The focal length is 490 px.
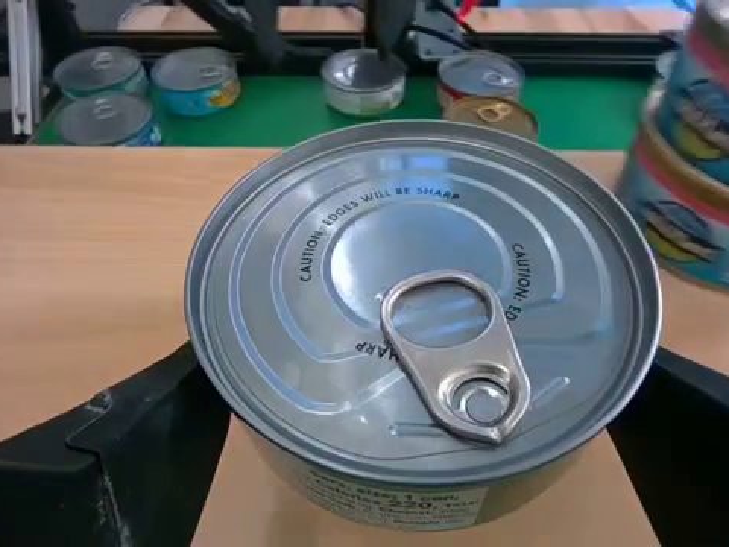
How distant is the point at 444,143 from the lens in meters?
0.107

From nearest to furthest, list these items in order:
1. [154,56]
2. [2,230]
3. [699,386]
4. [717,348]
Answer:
[699,386] < [717,348] < [2,230] < [154,56]

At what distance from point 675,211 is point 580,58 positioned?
46.7 cm

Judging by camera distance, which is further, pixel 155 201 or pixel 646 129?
pixel 155 201

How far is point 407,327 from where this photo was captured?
8.5 cm

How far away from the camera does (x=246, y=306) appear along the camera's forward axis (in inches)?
3.47

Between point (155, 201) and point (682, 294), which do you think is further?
point (155, 201)

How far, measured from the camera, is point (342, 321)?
86mm

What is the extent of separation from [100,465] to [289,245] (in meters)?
0.049

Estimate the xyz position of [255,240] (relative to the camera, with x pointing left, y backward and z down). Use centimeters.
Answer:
(2.1, -9.6, -0.6)

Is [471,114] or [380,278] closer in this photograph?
[380,278]

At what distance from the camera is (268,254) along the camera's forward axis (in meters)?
0.094

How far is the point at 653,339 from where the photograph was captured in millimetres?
78

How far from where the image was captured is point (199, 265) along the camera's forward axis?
3.66 inches

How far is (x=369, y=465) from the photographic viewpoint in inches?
2.86

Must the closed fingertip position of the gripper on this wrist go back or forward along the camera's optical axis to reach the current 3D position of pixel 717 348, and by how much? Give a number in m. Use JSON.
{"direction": "forward", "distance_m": 0.056}

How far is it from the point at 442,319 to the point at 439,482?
27 mm

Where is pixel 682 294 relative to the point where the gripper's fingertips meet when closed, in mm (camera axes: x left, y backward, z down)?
(-106, -71, -11)

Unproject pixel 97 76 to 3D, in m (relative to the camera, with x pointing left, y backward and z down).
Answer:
(0.272, -0.509, -0.202)

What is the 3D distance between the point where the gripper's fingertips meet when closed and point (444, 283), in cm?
2.6

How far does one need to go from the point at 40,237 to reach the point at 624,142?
0.487 m

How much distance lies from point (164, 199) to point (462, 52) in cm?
42.3

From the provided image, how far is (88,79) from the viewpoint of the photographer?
0.504 m

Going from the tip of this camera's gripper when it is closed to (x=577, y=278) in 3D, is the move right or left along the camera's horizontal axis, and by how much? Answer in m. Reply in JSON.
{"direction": "right", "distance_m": 0.025}

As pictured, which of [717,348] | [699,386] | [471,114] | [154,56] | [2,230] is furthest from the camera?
[154,56]

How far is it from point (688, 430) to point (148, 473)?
8.1 cm

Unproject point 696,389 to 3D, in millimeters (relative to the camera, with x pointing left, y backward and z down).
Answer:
(-51, -73, 18)
